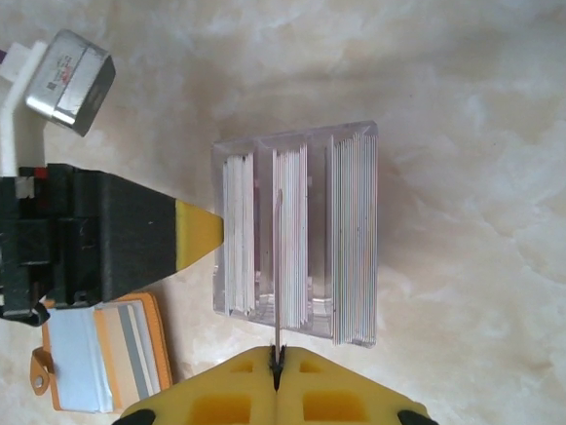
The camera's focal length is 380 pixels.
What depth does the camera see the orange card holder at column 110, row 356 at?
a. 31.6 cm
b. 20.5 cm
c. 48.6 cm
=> a
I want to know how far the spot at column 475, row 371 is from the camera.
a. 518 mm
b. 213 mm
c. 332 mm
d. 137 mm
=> b
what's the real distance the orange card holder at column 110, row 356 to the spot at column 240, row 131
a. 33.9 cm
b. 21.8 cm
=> b
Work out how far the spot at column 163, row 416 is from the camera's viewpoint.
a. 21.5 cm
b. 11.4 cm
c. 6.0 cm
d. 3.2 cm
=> c
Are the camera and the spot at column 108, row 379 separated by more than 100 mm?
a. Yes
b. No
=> a
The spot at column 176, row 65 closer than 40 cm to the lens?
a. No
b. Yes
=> b
